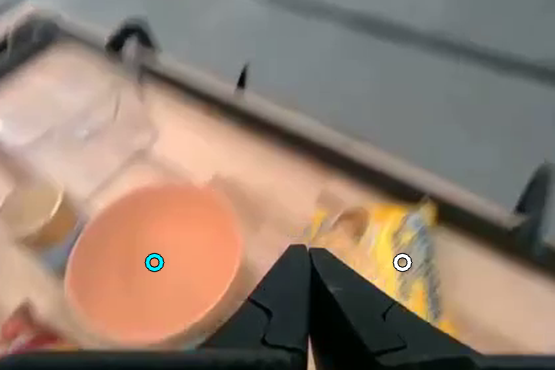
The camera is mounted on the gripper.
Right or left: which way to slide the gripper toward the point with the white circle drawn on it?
Right
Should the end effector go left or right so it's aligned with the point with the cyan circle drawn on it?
Left
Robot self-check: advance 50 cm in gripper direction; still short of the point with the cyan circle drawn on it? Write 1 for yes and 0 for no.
0
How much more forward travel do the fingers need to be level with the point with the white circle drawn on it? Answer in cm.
Roughly 21.9 cm
